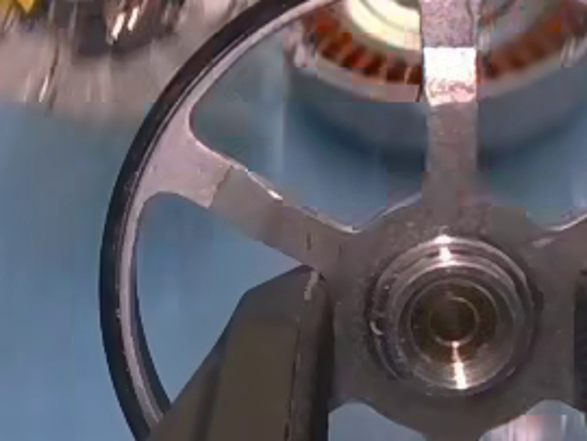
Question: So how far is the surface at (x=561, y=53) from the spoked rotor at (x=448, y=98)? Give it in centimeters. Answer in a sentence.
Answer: Measured in 3D, the distance from the surface at (x=561, y=53) to the spoked rotor at (x=448, y=98) is 11.1 cm.

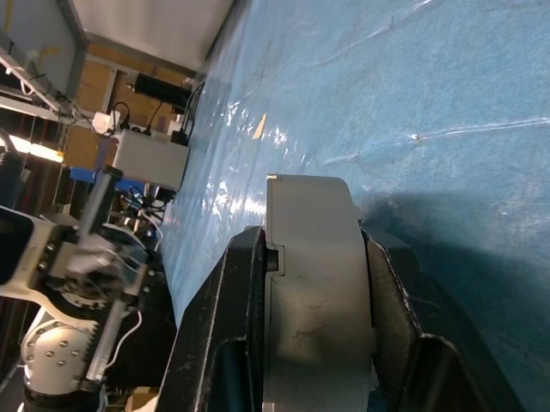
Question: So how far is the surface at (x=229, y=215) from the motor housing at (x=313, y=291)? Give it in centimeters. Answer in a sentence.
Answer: Measured in 3D, the distance from the surface at (x=229, y=215) to the motor housing at (x=313, y=291) is 30.9 cm.

